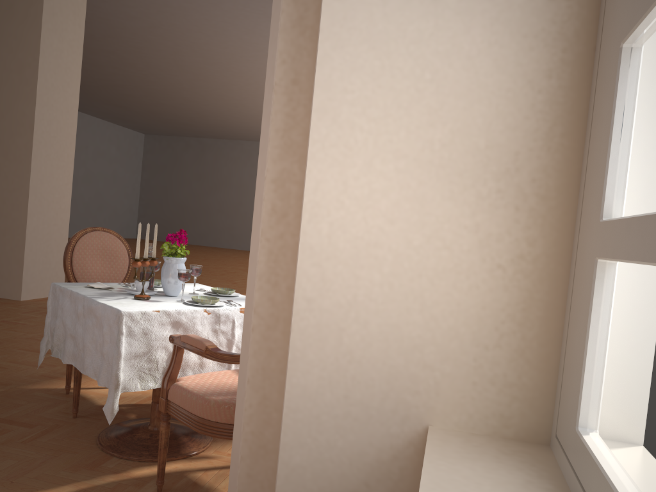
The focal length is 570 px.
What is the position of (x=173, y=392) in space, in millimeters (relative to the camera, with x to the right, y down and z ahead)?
(-561, 508, 2069)

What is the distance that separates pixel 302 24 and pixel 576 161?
51cm

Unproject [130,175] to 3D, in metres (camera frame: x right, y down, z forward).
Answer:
(-7.33, -2.86, 21.06)

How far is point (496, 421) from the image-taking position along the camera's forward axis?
2.37 ft

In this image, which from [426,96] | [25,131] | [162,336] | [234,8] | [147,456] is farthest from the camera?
[234,8]

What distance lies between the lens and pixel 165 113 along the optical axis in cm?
1671

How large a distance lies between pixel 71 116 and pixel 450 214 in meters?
6.57

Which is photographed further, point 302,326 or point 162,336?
point 162,336

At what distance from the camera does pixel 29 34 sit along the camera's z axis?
5827 mm

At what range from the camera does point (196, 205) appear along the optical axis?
21.3m

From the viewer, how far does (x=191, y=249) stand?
18.1 meters

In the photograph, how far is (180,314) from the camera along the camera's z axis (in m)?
2.22

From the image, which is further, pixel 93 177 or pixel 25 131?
pixel 93 177

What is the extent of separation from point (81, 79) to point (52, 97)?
27.0 ft

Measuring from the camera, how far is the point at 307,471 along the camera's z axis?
0.78 meters

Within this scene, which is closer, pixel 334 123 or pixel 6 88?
pixel 334 123

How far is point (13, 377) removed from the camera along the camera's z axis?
10.9ft

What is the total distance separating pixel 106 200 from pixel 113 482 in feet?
62.7

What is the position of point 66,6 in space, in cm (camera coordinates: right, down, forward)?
(-281, -265, 612)

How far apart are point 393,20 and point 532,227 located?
32 cm

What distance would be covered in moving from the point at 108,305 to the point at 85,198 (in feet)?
59.4

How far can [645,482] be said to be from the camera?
41 centimetres

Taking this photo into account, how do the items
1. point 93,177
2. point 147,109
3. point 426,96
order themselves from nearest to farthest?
point 426,96
point 147,109
point 93,177
